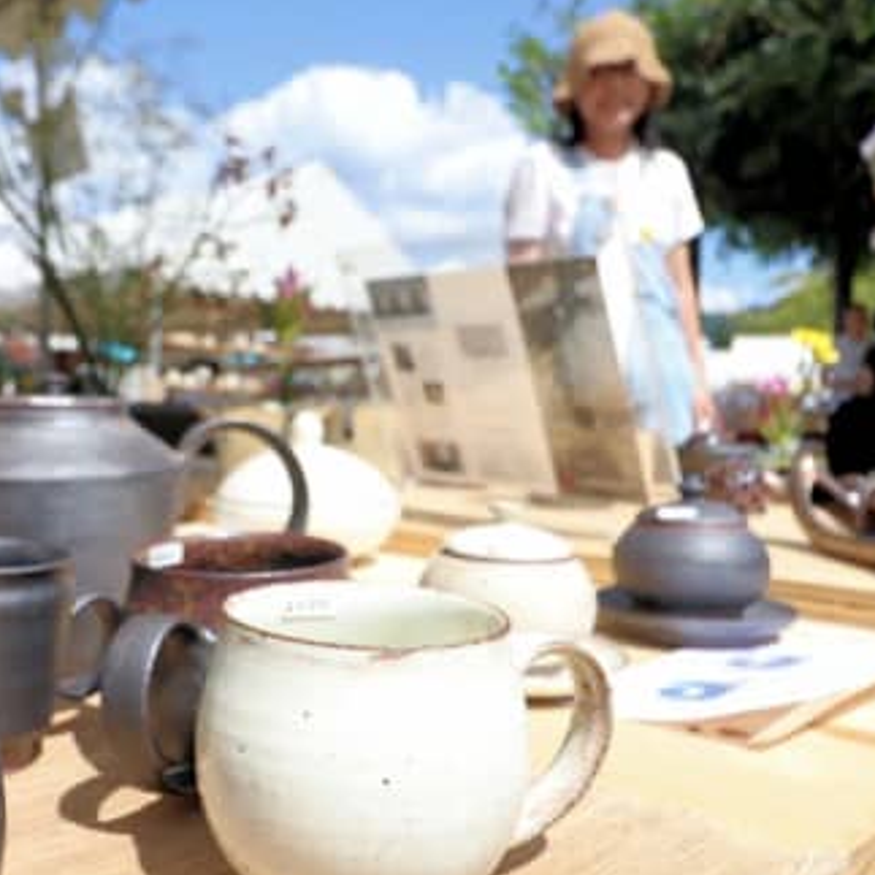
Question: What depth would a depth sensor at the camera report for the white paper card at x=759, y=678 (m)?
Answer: about 0.608m

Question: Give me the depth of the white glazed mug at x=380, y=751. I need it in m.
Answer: about 0.374m

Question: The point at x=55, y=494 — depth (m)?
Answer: about 0.621m

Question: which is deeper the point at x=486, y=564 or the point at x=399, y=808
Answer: the point at x=486, y=564

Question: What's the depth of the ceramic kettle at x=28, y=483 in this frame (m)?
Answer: about 0.619m

